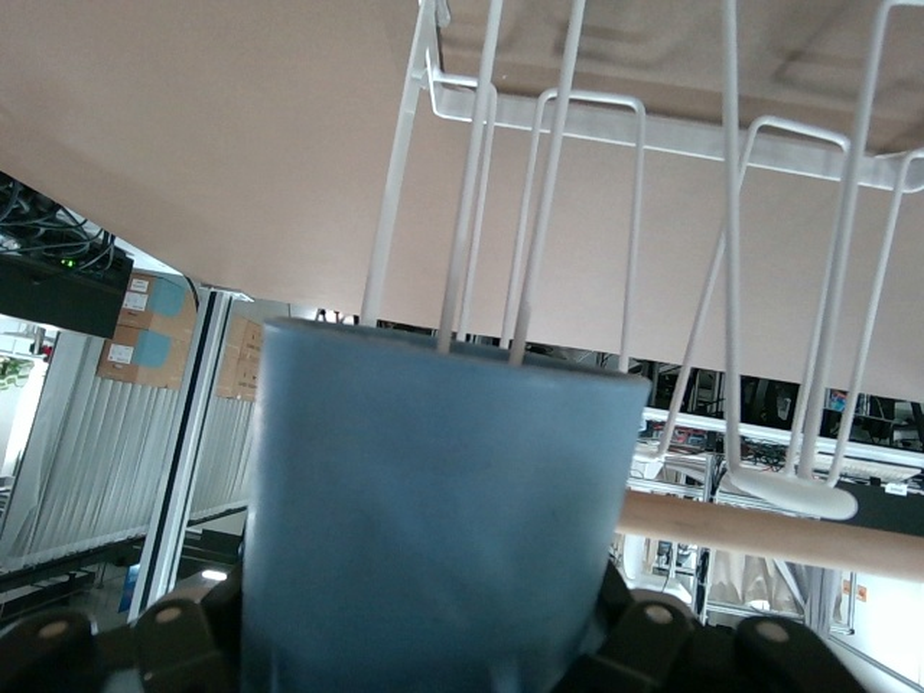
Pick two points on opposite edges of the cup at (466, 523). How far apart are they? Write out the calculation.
Real size ≈ 6.5 cm
Opposite edges: (251, 504), (612, 537)
Apparent size = √((612 - 251)² + (537 - 504)²) = 363 px
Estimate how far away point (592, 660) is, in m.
0.088
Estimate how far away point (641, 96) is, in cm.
24.4
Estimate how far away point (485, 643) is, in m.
0.092
